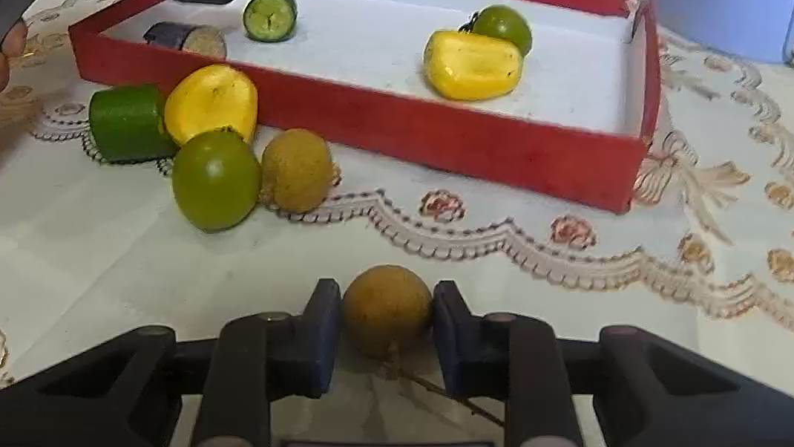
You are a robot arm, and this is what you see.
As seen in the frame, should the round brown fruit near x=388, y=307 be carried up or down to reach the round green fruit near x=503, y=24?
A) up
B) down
A
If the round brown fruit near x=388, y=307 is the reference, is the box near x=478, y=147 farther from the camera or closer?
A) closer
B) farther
B
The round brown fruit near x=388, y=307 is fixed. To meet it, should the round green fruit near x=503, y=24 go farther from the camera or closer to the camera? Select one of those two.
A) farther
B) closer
B
